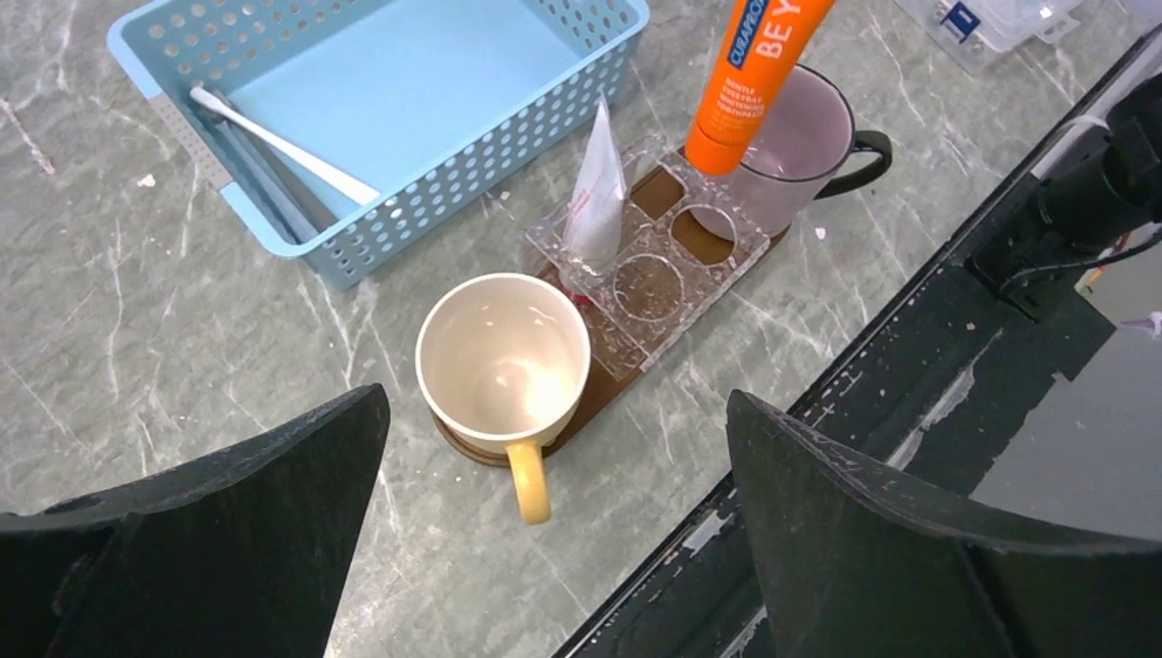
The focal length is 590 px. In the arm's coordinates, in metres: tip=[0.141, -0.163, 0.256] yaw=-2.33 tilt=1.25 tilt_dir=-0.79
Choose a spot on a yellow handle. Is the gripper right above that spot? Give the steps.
Yellow handle: at (526, 462)
Going straight down, the gripper lands at: (537, 468)
Gap right in the image ≈ -0.005 m
Gap up in the image ≈ 0.002 m
Image right, in the arm's axes = (cos(yaw), sin(yaw)) = (cos(-2.33), sin(-2.33)) = (-0.688, -0.725)
Image up, in the arm's axes = (-sin(yaw), cos(yaw)) = (0.725, -0.688)
Move = gap right × image right + gap up × image up = -0.005 × (-0.688, -0.725) + 0.002 × (0.725, -0.688) = (0.005, 0.002) m
New position = tip + move = (0.141, -0.163) + (0.005, 0.002) = (0.146, -0.161) m
Distance to move = √(0.005² + 0.002²) = 0.005 m
Lined up (within 0.02 m)? 0.005 < 0.02, so yes
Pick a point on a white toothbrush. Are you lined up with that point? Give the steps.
White toothbrush: at (313, 165)
Going straight down, the gripper lands at: (537, 468)
Gap right in the image ≈ -0.166 m
Gap up in the image ≈ 0.224 m
Image right, in the arm's axes = (cos(yaw), sin(yaw)) = (cos(-2.33), sin(-2.33)) = (-0.688, -0.725)
Image up, in the arm's axes = (-sin(yaw), cos(yaw)) = (0.725, -0.688)
Move = gap right × image right + gap up × image up = -0.166 × (-0.688, -0.725) + 0.224 × (0.725, -0.688) = (0.277, -0.034) m
New position = tip + move = (0.141, -0.163) + (0.277, -0.034) = (0.418, -0.197) m
Distance to move = √(0.277² + (-0.034)²) = 0.279 m
Lined up (within 0.02 m)? 0.279 ≥ 0.02, so no
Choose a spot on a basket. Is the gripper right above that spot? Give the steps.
Basket: at (425, 89)
Going straight down, the gripper lands at: (537, 468)
Gap right in the image ≈ -0.096 m
Gap up in the image ≈ 0.307 m
Image right, in the arm's axes = (cos(yaw), sin(yaw)) = (cos(-2.33), sin(-2.33)) = (-0.688, -0.725)
Image up, in the arm's axes = (-sin(yaw), cos(yaw)) = (0.725, -0.688)
Move = gap right × image right + gap up × image up = -0.096 × (-0.688, -0.725) + 0.307 × (0.725, -0.688) = (0.289, -0.142) m
New position = tip + move = (0.141, -0.163) + (0.289, -0.142) = (0.430, -0.305) m
Distance to move = √(0.289² + (-0.142)²) = 0.322 m
Lined up (within 0.02 m)? 0.322 ≥ 0.02, so no
